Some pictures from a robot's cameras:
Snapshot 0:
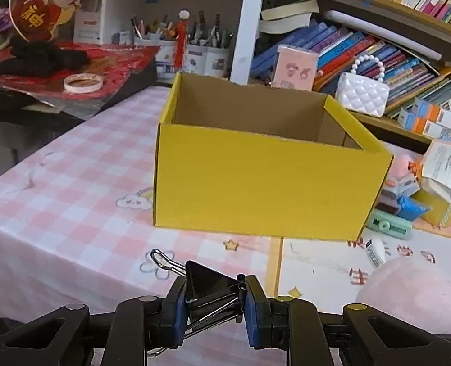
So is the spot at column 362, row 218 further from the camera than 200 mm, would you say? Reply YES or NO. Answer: YES
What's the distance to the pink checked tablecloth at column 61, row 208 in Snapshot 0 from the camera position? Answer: 362 mm
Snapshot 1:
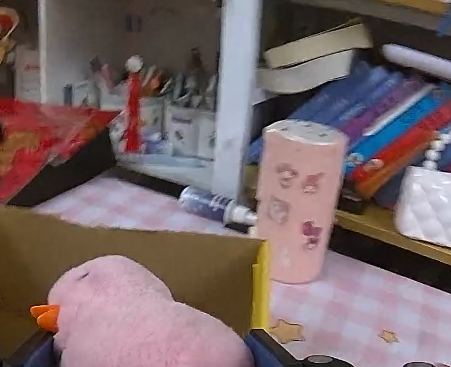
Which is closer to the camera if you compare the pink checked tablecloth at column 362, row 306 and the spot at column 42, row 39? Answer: the pink checked tablecloth at column 362, row 306
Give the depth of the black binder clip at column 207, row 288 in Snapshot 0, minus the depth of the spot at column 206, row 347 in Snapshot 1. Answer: 21 mm
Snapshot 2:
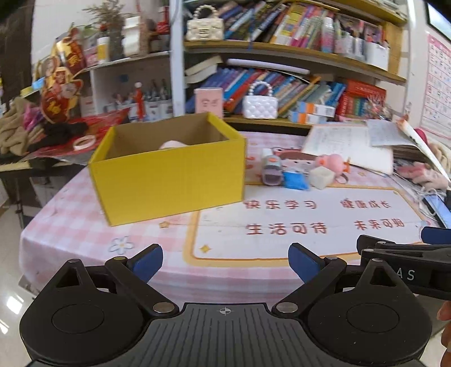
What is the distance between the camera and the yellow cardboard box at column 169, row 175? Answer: 311 mm
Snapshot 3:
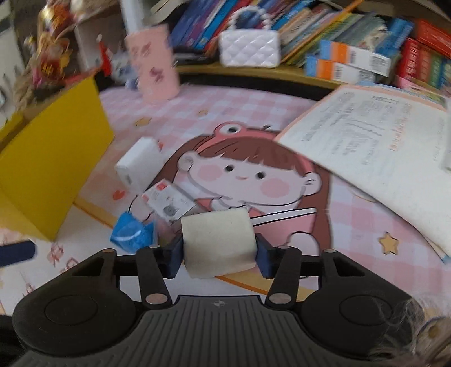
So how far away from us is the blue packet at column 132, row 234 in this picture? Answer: 169 mm
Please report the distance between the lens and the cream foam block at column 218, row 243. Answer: 131 mm
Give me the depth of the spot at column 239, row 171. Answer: 245 mm
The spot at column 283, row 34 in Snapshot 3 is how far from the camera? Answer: 362 mm
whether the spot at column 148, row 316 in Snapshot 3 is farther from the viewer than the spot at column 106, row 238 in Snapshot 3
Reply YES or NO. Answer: NO
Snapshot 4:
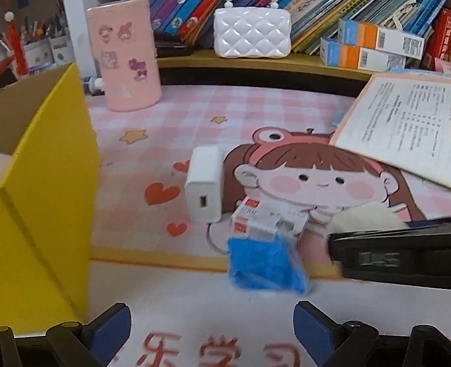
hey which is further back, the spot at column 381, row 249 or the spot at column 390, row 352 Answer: the spot at column 381, row 249
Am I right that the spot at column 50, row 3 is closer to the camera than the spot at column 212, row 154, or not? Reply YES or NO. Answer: NO
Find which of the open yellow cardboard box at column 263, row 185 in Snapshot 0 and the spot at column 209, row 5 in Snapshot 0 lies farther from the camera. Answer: the spot at column 209, row 5 in Snapshot 0
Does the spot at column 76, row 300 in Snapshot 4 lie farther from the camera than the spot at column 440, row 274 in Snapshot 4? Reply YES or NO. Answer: YES
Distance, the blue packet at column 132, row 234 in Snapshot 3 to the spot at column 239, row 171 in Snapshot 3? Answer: 138 mm
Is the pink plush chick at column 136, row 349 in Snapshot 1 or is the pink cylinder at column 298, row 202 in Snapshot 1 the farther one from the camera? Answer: the pink cylinder
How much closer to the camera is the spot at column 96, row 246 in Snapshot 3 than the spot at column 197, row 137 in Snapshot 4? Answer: 202 mm
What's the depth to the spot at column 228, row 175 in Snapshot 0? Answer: 331 mm
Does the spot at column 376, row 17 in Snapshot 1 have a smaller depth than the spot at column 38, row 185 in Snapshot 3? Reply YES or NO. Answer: NO
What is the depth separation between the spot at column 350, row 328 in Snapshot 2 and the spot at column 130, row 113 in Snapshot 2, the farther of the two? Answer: 728 mm
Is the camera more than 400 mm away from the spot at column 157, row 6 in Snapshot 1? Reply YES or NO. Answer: YES
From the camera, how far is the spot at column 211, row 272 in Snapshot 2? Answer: 263 mm
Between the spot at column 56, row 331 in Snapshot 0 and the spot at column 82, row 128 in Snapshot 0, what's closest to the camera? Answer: the spot at column 56, row 331 in Snapshot 0
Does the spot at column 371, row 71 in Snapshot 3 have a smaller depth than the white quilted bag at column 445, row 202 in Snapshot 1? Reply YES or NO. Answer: YES
